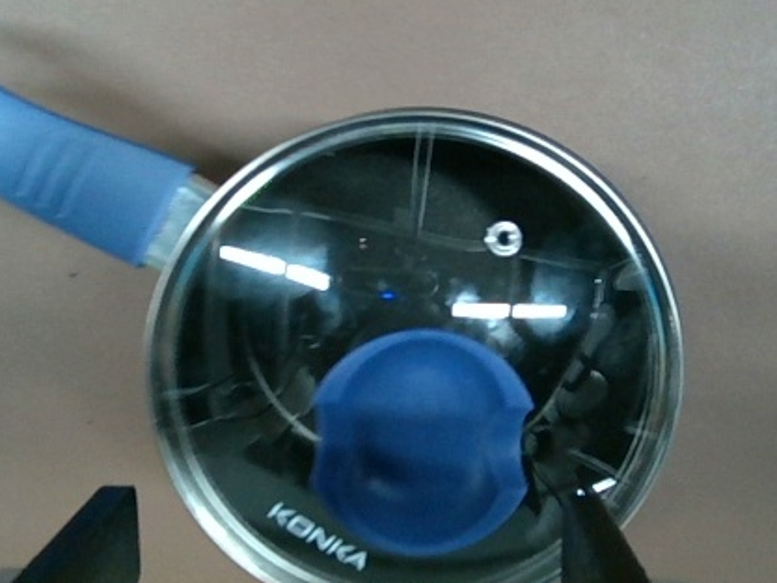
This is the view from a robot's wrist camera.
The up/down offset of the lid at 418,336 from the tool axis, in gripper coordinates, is 4.1 centimeters up.
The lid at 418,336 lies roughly 5.0 centimeters from the fingertips.
